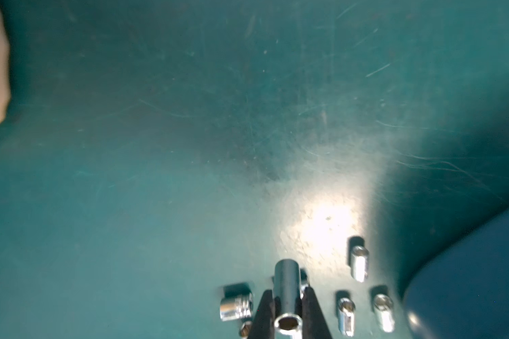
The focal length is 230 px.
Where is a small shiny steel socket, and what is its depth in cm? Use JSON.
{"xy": [358, 252], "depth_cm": 15.4}
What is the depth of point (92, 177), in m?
0.140
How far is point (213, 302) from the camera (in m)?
0.173
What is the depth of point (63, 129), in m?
0.130
